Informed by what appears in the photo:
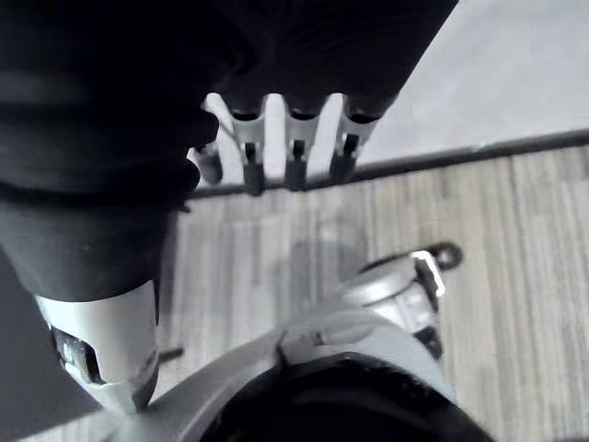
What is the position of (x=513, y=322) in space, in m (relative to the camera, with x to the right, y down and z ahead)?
(0.391, 0.157, 0.479)

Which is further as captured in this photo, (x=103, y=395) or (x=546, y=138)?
(x=546, y=138)

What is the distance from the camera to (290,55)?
6.3cm

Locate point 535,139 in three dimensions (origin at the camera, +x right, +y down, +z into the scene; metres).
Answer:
(0.455, -0.169, 0.506)

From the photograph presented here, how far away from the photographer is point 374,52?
67 millimetres

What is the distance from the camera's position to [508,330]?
0.48 m

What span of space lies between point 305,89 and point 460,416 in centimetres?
11.1

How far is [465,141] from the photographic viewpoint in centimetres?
52.3

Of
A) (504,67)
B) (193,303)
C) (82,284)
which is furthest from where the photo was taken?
(193,303)

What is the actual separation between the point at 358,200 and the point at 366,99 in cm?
54.3

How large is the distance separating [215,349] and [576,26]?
79.3 centimetres

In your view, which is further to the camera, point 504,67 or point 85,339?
point 504,67

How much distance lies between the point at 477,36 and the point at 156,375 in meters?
0.43

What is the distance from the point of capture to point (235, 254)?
0.70 m

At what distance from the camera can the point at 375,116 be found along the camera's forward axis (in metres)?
0.11

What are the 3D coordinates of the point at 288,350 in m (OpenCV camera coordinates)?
(0.001, 0.060, 0.140)

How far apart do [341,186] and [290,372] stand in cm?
55.0

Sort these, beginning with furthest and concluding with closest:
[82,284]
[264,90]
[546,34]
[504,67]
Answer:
1. [504,67]
2. [546,34]
3. [264,90]
4. [82,284]

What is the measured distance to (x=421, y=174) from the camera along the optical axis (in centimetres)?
58.1

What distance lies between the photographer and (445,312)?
51.8 cm

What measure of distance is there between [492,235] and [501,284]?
8.9 centimetres

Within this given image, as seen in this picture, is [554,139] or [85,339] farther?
[554,139]

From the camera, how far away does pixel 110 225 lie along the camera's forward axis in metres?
0.05
